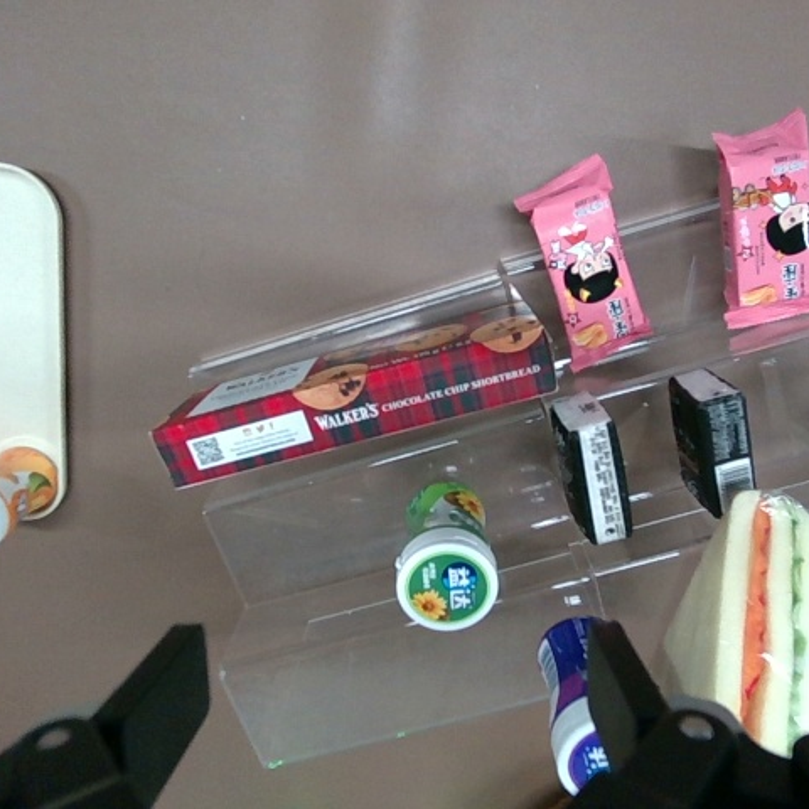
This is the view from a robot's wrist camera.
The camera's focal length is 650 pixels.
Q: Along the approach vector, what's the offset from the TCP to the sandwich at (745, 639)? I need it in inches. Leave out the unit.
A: 5.8
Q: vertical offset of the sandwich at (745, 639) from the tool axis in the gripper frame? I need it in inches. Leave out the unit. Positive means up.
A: -3.1
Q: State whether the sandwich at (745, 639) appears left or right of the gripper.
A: right
